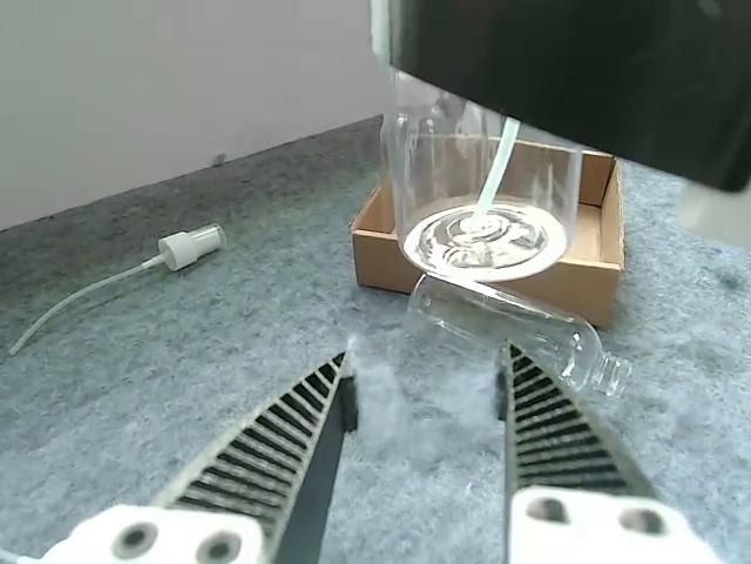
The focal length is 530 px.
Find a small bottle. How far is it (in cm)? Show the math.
Pixel: (484, 316)
Opposite edges: (416, 286), (628, 374)
Size in pixels = sqrt((628 - 416)**2 + (374 - 286)**2) = 230 px
Physical size ~ 11.9 cm
Depth = focal length * physical size / size in pixels = 530 * 11.9 / 230 = 27.4 cm
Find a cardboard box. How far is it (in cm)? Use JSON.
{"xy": [580, 284], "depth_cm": 28.9}
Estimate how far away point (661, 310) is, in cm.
31.5
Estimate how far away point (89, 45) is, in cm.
39.0
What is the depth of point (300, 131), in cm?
53.4
